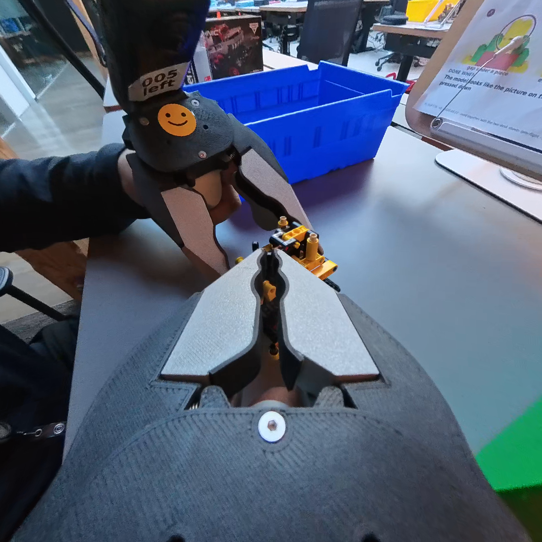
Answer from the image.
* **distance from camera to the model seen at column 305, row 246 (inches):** 6.8
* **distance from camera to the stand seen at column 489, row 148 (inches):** 10.1
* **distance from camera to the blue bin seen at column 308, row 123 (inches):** 11.2
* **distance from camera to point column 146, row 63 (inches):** 4.7
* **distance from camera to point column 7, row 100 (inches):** 120.7
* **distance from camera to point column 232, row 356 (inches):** 2.7
